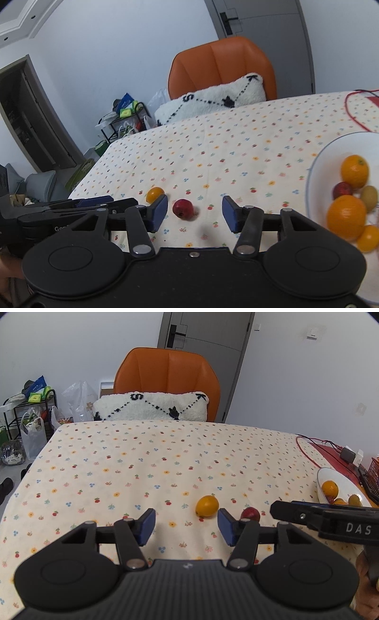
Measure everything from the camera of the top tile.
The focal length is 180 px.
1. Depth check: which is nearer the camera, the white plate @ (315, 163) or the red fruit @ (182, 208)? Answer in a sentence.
Of the two, the white plate @ (315, 163) and the red fruit @ (182, 208), the one nearest the camera is the white plate.
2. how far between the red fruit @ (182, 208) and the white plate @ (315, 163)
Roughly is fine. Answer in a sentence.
A straight line from the red fruit @ (182, 208) to the white plate @ (315, 163) would be 15 cm long.
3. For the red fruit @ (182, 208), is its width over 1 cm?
Yes.
